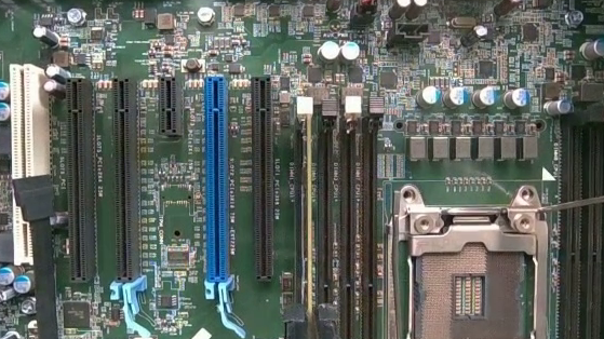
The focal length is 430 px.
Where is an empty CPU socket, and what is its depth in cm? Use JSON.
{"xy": [469, 285], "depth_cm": 19.6}
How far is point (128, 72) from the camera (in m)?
0.193
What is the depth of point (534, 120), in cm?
19.7
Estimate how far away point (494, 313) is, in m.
0.196
